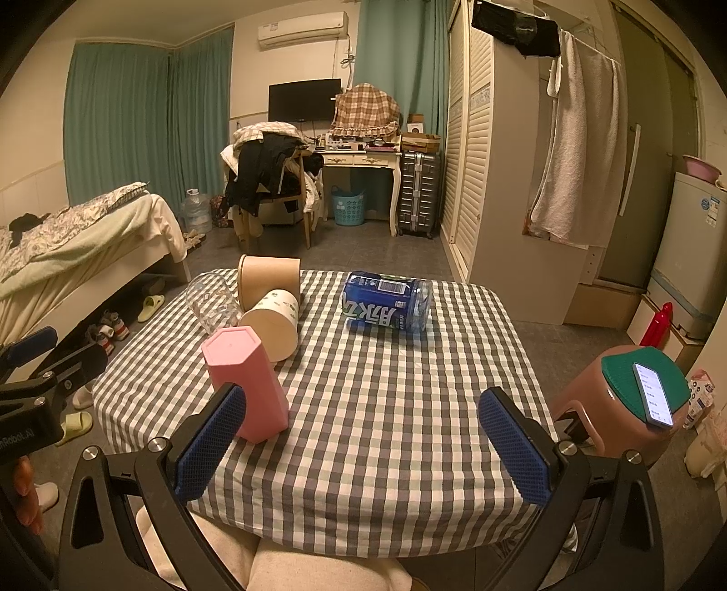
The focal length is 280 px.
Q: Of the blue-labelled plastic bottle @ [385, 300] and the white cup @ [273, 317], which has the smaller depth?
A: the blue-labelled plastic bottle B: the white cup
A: B
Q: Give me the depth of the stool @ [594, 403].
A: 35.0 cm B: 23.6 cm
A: A
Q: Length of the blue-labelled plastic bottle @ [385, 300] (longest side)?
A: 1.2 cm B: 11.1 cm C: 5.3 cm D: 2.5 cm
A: B
